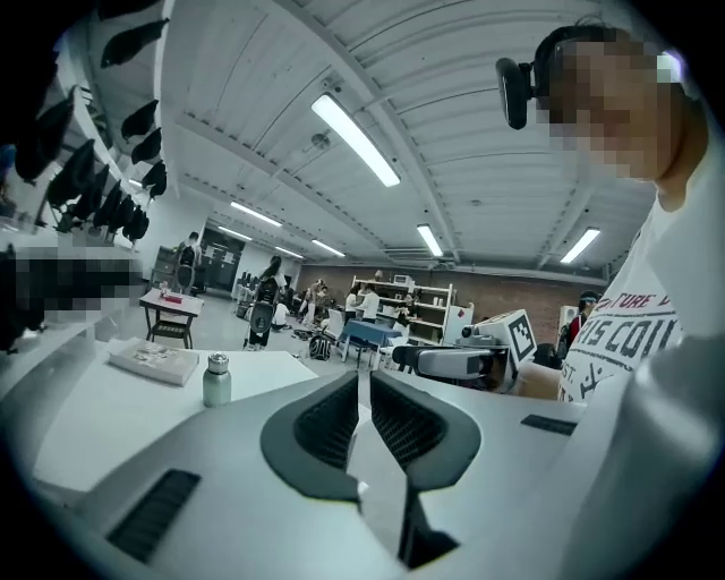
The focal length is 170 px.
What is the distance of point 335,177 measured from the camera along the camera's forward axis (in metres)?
2.362

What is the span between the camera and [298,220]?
416.0 cm

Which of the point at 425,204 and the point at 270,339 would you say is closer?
the point at 425,204

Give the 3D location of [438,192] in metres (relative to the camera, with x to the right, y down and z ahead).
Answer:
(1.079, -1.395, 2.162)

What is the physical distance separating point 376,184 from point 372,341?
97.92 inches

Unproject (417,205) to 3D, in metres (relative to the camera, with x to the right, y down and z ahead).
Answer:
(0.894, -1.394, 2.637)

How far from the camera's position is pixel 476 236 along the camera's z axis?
117.49 inches

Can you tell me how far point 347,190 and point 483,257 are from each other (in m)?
3.476

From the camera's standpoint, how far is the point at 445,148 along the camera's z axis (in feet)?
4.738

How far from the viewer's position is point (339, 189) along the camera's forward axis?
2.670 meters

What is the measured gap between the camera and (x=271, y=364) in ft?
2.168

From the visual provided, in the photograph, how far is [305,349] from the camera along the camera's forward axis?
125.50 inches

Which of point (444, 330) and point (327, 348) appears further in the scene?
point (444, 330)

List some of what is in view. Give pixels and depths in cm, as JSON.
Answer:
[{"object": "bottle", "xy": [216, 382], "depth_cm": 30.3}]

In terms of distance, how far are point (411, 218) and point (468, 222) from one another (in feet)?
3.418

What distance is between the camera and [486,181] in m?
1.672

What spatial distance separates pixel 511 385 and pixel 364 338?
109.95 inches

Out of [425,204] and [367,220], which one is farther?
[367,220]
